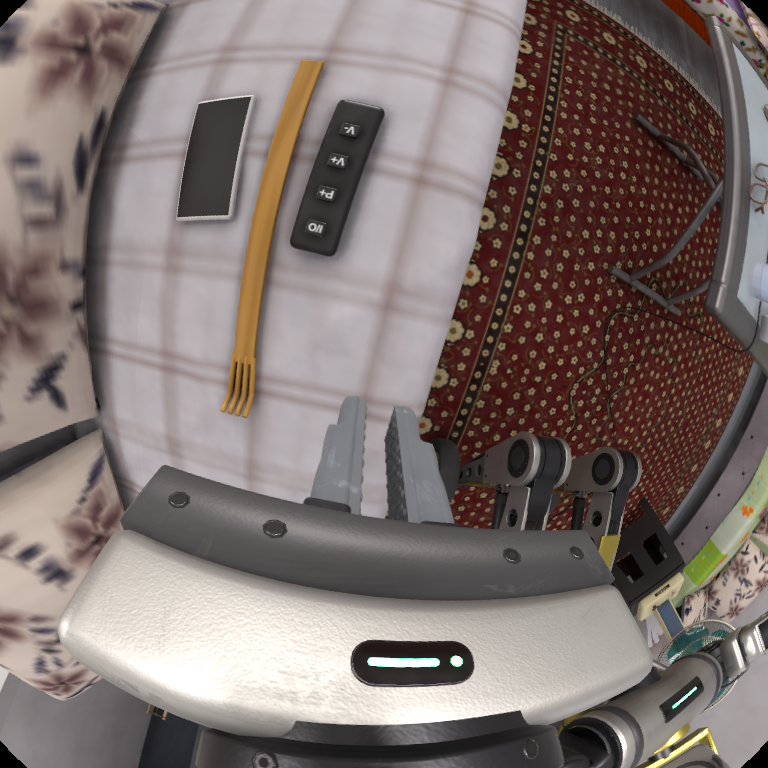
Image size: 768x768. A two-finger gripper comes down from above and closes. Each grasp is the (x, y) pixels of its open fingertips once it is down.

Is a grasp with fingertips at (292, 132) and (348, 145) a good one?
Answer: No

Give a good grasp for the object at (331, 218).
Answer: [[304, 169], [371, 184]]

